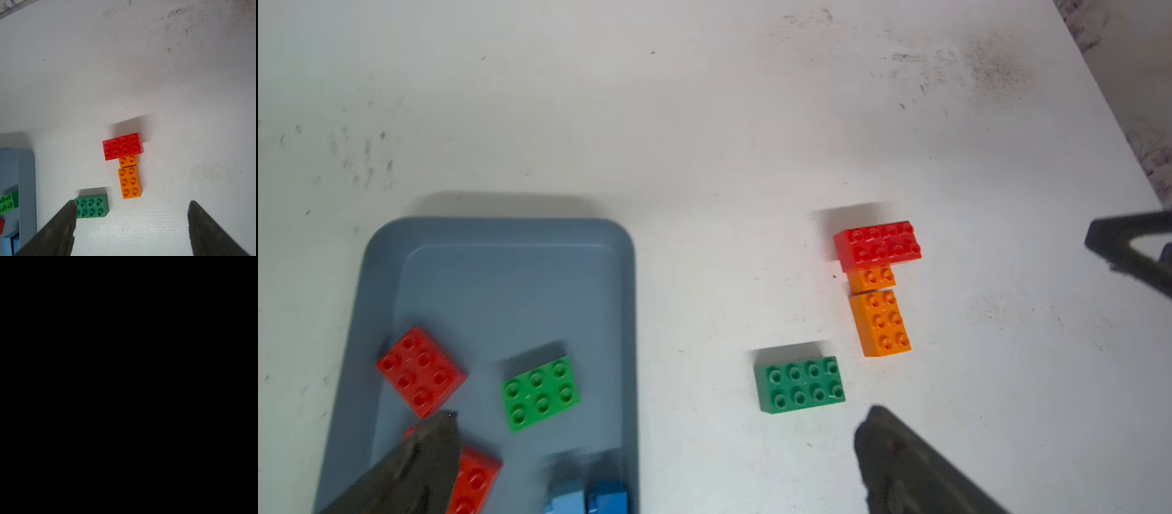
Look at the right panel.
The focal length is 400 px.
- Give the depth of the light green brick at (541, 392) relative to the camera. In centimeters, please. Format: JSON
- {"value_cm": 27.7}
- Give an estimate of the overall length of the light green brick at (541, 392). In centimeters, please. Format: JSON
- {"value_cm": 4.7}
